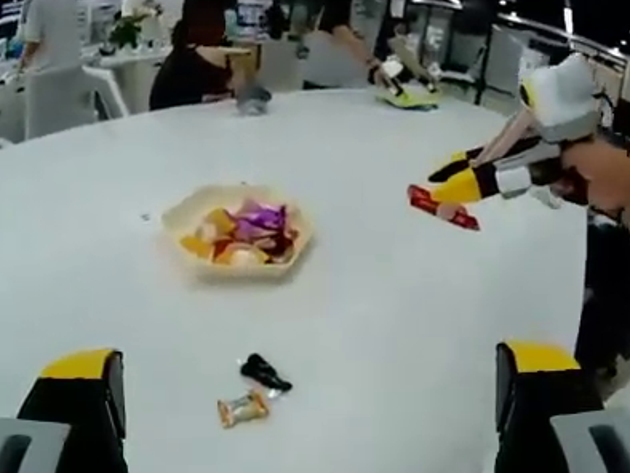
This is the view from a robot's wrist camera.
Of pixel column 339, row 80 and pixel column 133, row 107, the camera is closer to pixel column 339, row 80.
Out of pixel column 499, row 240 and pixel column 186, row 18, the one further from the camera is pixel column 186, row 18.
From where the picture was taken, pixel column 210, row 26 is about 38.8 inches away.
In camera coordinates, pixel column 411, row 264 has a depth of 18.3 inches.
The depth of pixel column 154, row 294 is 14.2 inches.
